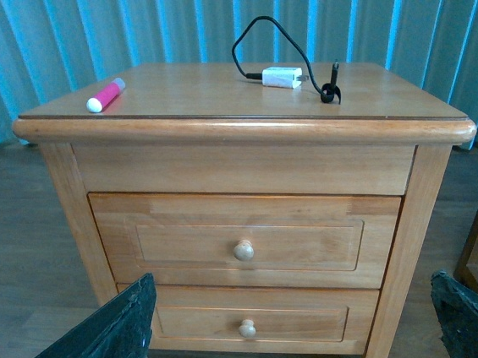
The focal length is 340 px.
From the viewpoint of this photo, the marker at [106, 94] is 38.3 cm away.
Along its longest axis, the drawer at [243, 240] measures 36.7 cm.
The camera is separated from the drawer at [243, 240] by 42.3 cm.
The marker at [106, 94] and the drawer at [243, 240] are 23.4 cm apart.
